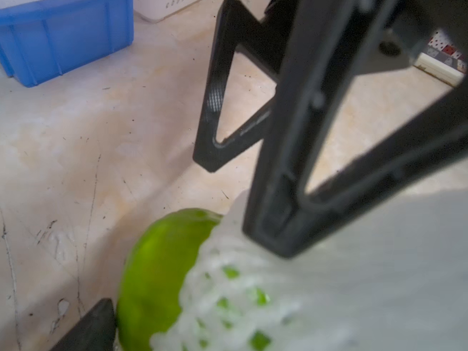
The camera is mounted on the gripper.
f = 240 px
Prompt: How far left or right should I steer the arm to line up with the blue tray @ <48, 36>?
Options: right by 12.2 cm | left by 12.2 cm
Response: left by 12.2 cm

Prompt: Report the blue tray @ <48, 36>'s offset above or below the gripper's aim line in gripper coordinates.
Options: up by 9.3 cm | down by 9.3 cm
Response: up by 9.3 cm

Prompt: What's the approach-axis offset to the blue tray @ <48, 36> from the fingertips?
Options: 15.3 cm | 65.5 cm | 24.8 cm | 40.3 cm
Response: 15.3 cm

